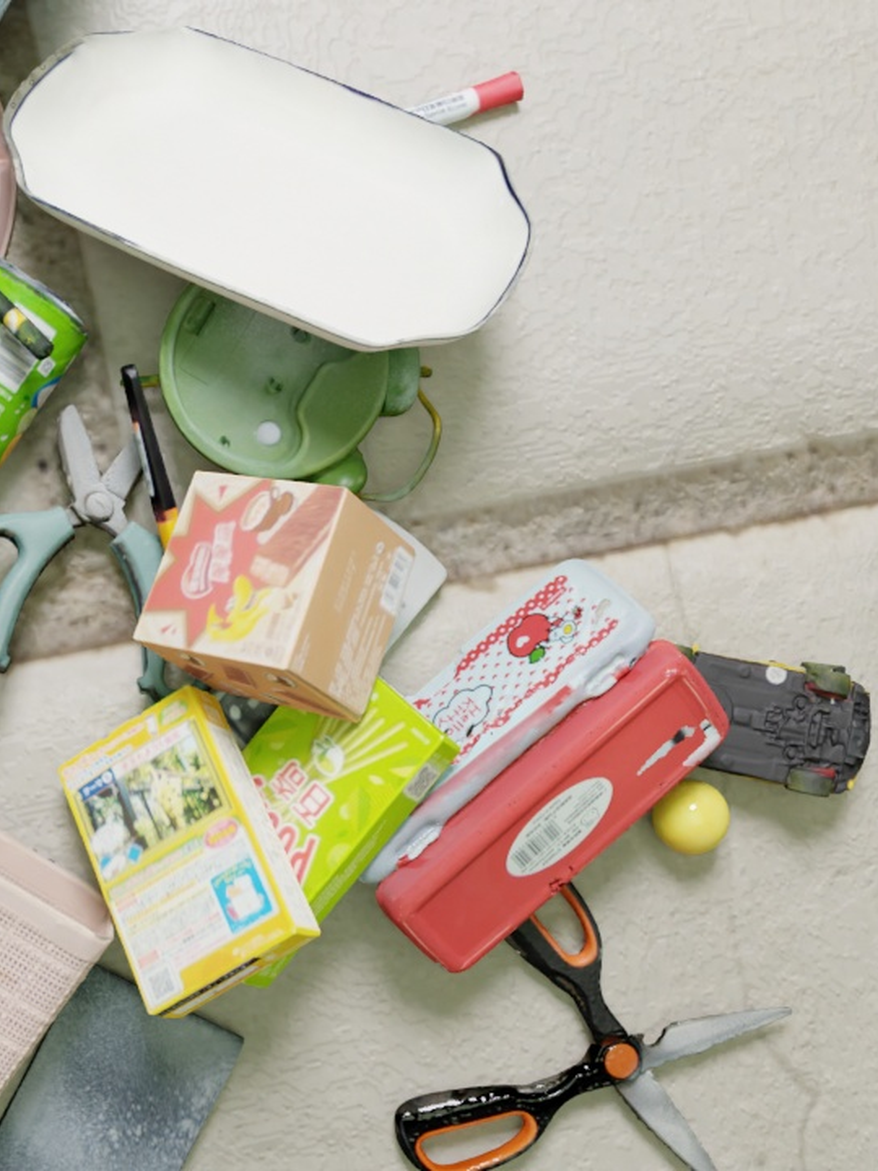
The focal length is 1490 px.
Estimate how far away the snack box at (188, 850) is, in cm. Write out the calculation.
Edges: (123, 722), (239, 982)
Actual size across the view ≈ 14.0 cm
Apparent size = √((239 − 123)² + (982 − 722)²) = 285 px
Depth = focal length × actual size / apparent size = 1490 × 14.0 / 285 = 73.2 cm
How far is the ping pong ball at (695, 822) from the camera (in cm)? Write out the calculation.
Edges: (650, 817), (731, 817)
Actual size across the view ≈ 4.4 cm
Apparent size = 731 − 650 = 81 px
Depth = focal length × actual size / apparent size = 1490 × 4.4 / 81 = 80.9 cm
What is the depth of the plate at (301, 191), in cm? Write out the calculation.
Edges: (24, 84), (512, 288)
Actual size across the view ≈ 26.1 cm
Apparent size = √((512 − 24)² + (288 − 84)²) = 529 px
Depth = focal length × actual size / apparent size = 1490 × 26.1 / 529 = 73.5 cm
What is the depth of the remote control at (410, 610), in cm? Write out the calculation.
Edges: (418, 539), (243, 741)
Actual size across the view ≈ 14.2 cm
Apparent size = √((418 − 243)² + (741 − 539)²) = 267 px
Depth = focal length × actual size / apparent size = 1490 × 14.2 / 267 = 79.2 cm
